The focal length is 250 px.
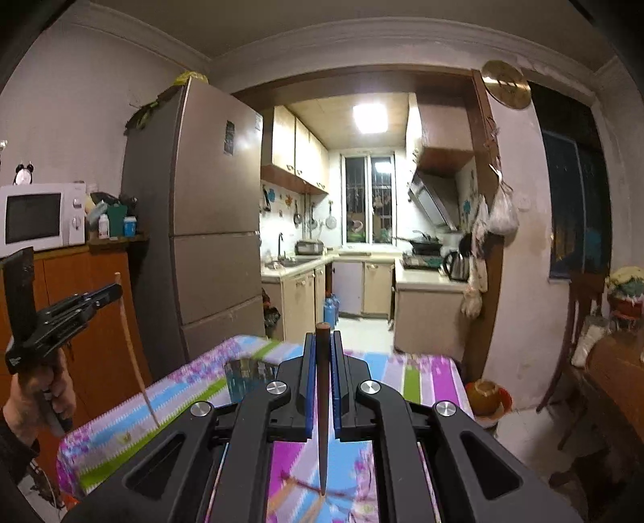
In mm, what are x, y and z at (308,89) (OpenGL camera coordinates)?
(-77, 1220, -1313)

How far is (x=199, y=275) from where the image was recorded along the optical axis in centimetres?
92.7

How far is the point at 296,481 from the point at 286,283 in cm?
159.1

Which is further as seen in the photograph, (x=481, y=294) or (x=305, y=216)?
(x=305, y=216)

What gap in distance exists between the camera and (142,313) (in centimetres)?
99.1

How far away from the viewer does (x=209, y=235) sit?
963mm

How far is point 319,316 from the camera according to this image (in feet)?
8.786

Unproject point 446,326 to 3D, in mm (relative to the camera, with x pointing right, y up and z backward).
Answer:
(828, -343, -1464)

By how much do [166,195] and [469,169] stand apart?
1874 millimetres

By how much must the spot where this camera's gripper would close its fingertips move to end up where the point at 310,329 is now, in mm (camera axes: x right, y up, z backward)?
(-103, -512, -2283)

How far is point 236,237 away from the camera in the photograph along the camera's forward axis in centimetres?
113.8

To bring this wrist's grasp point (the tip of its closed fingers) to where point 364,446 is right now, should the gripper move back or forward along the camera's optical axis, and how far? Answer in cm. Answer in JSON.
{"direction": "forward", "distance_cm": 24.0}

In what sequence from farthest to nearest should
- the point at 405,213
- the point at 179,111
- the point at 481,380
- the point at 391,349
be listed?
the point at 405,213 → the point at 391,349 → the point at 481,380 → the point at 179,111

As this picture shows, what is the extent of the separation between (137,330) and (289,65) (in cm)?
176.8

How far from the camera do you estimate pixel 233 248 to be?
3.663 feet

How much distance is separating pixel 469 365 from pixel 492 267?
26.49 inches

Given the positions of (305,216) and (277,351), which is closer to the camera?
(277,351)

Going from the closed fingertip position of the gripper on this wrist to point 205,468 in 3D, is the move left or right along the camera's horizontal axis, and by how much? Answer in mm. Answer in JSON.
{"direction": "left", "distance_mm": 34}

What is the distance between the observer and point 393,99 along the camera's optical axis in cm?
177.4

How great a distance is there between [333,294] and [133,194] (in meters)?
2.602

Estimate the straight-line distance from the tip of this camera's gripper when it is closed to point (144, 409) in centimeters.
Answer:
57.2

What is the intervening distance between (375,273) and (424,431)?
298.3 cm

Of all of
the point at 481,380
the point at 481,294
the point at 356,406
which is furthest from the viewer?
the point at 481,294

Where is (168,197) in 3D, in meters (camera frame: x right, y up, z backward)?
(-0.582, 0.295, -0.792)

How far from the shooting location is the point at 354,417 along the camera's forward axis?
70 millimetres

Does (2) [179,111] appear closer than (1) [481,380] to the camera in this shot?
Yes

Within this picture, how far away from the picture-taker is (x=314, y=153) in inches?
107.35
